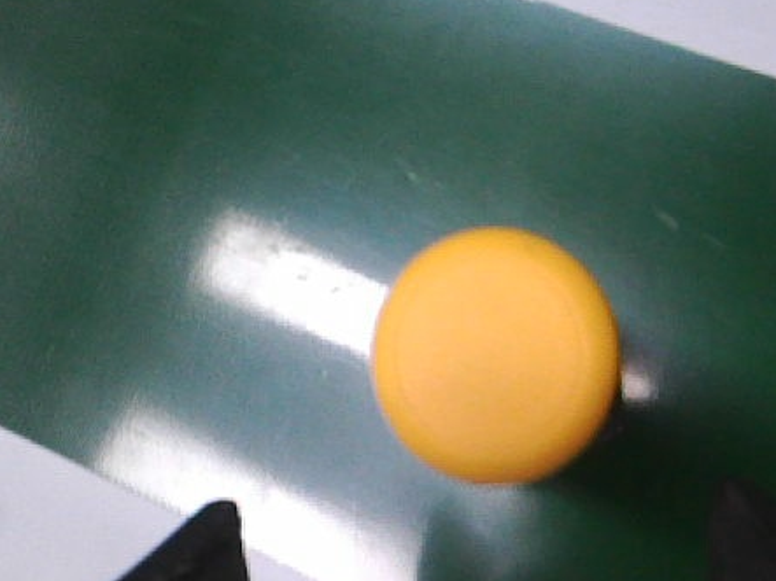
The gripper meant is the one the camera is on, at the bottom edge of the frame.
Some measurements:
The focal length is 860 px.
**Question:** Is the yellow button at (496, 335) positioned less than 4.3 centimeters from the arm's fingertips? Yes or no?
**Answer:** Yes.

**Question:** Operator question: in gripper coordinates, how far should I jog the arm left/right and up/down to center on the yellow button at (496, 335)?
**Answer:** Right by 0.1 centimeters / up by 2.7 centimeters.

